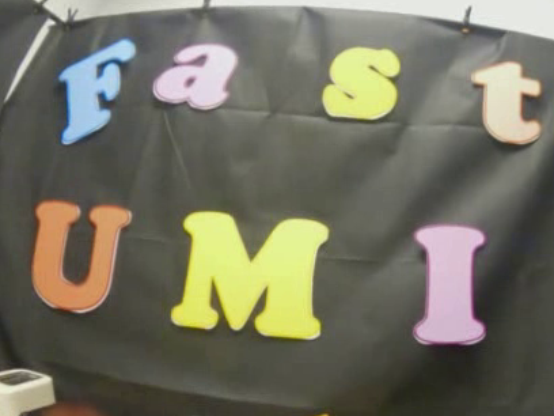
the surface at x=151, y=382 range from camera = 93.5 centimeters
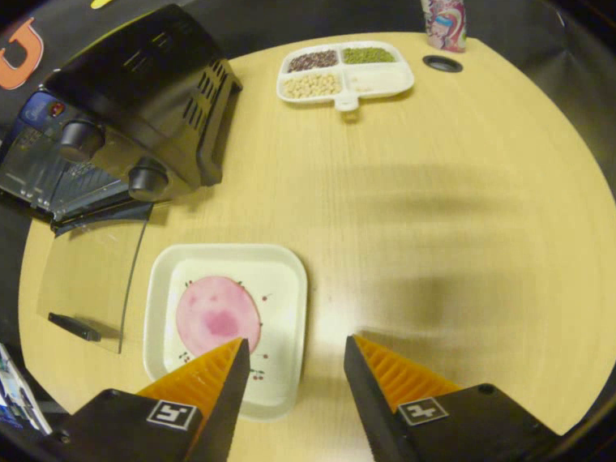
the surface at x=167, y=97 range from camera = 17.5 centimeters
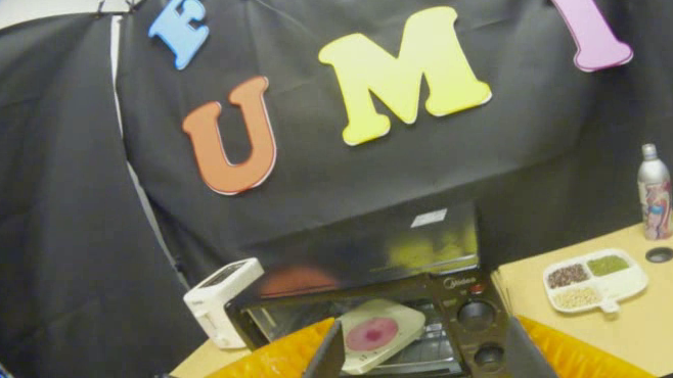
the surface at x=301, y=272 range from camera = 45.7 centimeters
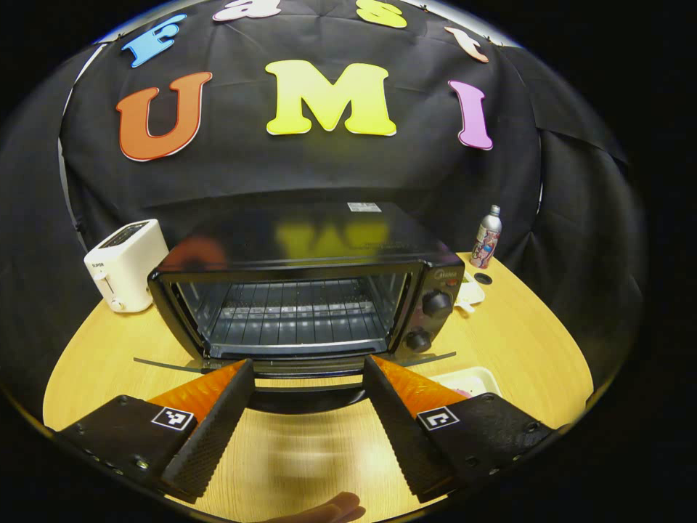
the surface at x=164, y=273 range from camera = 15.8 centimeters
